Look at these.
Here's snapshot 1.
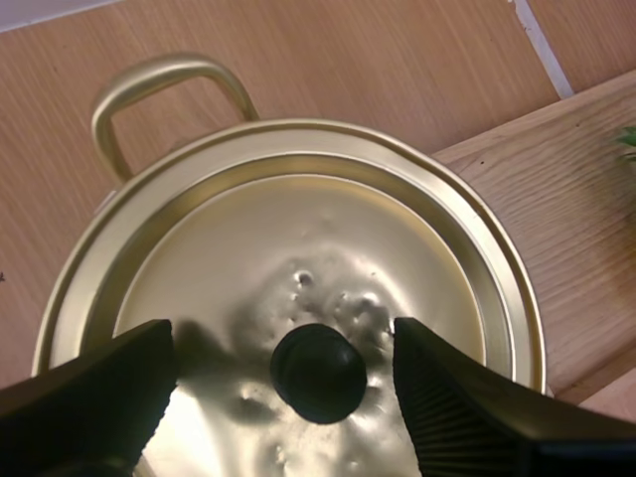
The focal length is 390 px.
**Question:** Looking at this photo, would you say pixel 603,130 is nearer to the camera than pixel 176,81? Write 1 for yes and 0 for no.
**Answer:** 0

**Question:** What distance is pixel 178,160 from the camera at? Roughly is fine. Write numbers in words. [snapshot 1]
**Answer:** thirteen centimetres

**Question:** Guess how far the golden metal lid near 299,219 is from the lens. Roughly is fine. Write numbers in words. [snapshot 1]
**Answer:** fourteen centimetres

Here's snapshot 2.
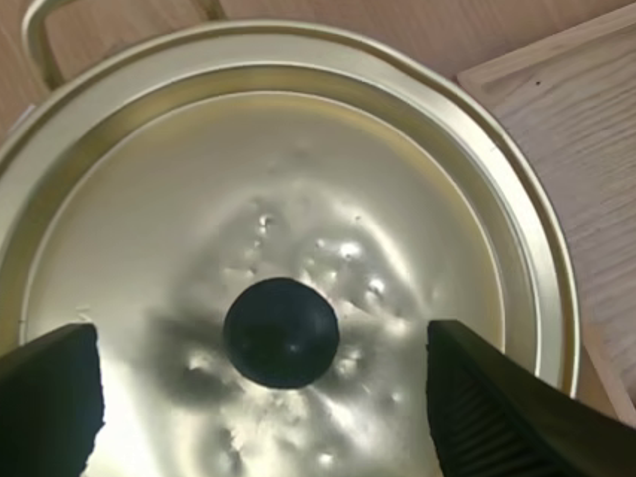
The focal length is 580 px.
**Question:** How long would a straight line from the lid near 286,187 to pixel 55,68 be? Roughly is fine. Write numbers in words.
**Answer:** seven centimetres

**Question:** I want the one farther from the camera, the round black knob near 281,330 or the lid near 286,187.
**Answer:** the lid

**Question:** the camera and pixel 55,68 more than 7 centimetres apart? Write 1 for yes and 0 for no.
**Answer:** 1

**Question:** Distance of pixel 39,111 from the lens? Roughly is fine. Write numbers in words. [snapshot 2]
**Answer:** fifteen centimetres

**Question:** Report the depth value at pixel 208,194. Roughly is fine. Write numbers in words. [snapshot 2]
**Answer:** sixteen centimetres

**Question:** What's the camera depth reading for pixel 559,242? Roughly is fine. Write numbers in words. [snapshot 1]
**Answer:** twenty-three centimetres

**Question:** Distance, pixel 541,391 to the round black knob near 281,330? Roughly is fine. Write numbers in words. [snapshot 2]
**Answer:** seven centimetres

